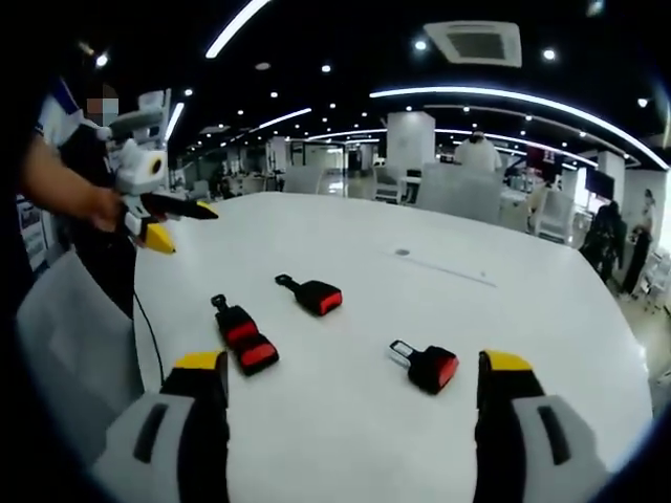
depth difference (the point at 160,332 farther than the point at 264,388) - 0.05 meters
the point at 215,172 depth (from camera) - 5.46 meters
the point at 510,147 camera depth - 4.40 meters
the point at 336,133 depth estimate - 5.97 meters
